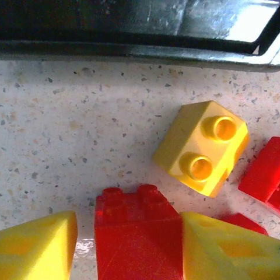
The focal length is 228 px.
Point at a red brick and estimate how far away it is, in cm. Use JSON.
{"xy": [132, 203], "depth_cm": 9.7}
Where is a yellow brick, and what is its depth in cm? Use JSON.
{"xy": [202, 146], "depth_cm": 8.2}
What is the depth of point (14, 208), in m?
0.106
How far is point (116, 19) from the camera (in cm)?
6.8
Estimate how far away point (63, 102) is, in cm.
10.4
